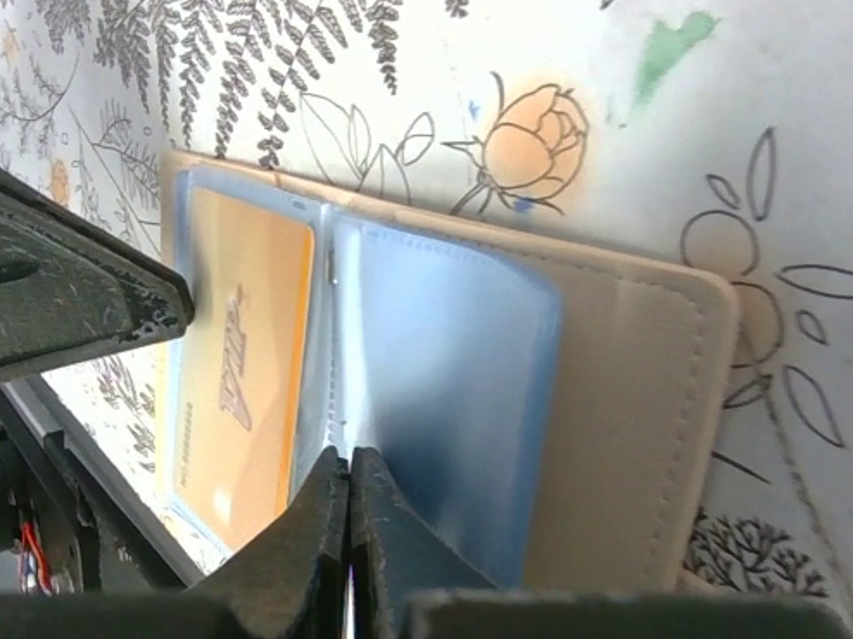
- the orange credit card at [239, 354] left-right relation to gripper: Left
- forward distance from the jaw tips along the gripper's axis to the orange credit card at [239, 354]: 0.038 m
